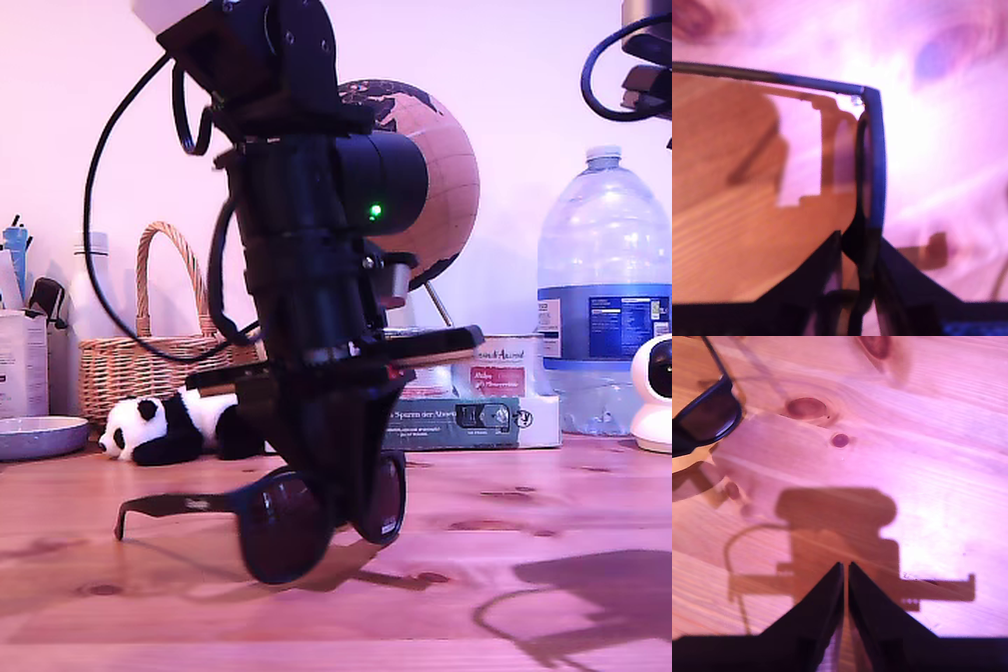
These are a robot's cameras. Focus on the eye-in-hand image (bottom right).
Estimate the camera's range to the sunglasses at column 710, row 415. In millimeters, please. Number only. 263
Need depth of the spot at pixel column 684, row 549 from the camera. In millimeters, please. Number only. 274
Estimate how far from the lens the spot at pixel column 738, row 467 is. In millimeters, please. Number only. 274
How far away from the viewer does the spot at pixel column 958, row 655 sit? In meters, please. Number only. 0.05
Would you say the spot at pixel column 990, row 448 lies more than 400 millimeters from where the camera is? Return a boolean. false
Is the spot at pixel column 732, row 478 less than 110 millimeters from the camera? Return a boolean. false
